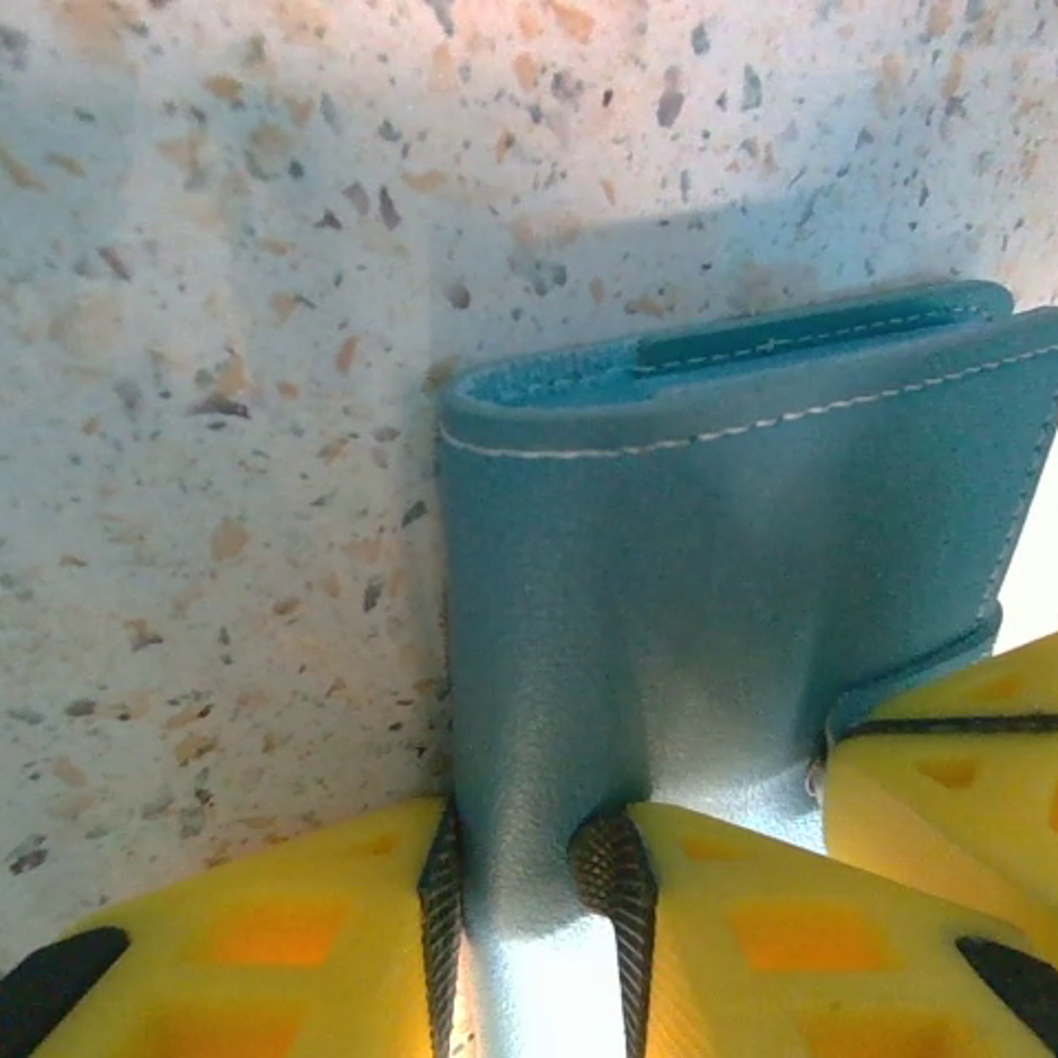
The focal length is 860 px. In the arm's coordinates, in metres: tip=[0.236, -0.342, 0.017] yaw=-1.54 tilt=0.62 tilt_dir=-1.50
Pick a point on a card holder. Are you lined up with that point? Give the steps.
Card holder: pixel (748, 554)
Spot straight below the gripper: (538, 843)
Error right in the picture ≈ 0.016 m
Error up in the picture ≈ 0.036 m
Picture right, in the arm's axes = (cos(yaw), sin(yaw)) = (cos(-1.54), sin(-1.54)) = (0.031, -1.000)
Picture up, in the arm's axes = (-sin(yaw), cos(yaw)) = (1.000, 0.031)
Move = error right × picture right + error up × picture up = 0.016 × (0.031, -1.000) + 0.036 × (1.000, 0.031) = (0.036, -0.015) m
New position = tip + move = (0.236, -0.342) + (0.036, -0.015) = (0.272, -0.357) m
Length of the move = √(0.036² + (-0.015)²) = 0.039 m
Lined up (within 0.02 m)? 0.039 ≥ 0.02, so no
